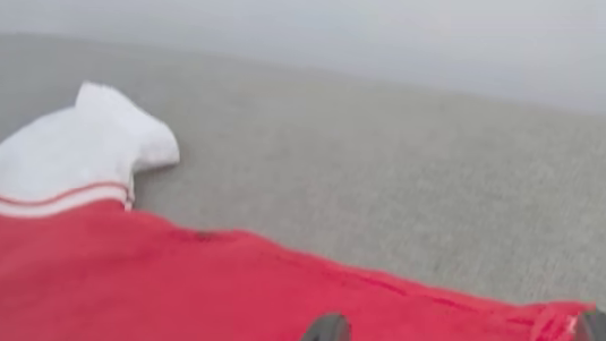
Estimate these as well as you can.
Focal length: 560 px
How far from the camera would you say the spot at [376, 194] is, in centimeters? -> Approximately 32.3 centimeters.
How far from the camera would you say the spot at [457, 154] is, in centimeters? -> Approximately 34.0 centimeters.
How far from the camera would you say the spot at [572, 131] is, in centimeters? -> Approximately 34.4 centimeters.
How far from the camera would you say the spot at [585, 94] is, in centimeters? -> Approximately 51.9 centimeters.
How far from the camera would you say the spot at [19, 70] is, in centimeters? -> Approximately 57.6 centimeters.
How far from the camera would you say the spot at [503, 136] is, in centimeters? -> Approximately 35.0 centimeters.
